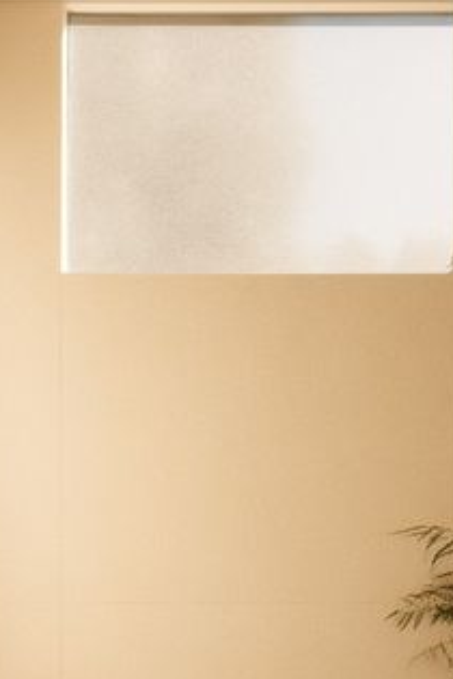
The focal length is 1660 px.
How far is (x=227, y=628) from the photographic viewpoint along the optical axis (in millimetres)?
4443

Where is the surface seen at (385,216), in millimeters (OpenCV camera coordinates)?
(436, -337, 4595)

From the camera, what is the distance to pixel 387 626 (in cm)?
443

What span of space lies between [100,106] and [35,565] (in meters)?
1.28

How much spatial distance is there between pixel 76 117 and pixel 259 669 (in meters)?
1.60

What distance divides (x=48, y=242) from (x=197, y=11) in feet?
2.46

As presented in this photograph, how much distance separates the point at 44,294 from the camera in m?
4.56

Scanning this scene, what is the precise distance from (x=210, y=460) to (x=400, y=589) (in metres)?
0.62

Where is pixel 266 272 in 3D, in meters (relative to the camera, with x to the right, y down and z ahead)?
(0.11, -0.18, 4.56)

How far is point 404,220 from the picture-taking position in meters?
4.60

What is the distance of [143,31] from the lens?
4.67 metres

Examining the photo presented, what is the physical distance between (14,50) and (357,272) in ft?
3.65

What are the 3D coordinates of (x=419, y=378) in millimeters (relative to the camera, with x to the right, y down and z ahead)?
(524, 105, 4493)

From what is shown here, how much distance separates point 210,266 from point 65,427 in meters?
0.59

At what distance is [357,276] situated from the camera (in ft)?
14.9

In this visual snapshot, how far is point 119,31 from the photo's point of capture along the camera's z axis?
15.3 ft

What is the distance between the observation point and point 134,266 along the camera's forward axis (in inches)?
181

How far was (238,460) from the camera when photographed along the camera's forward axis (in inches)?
177
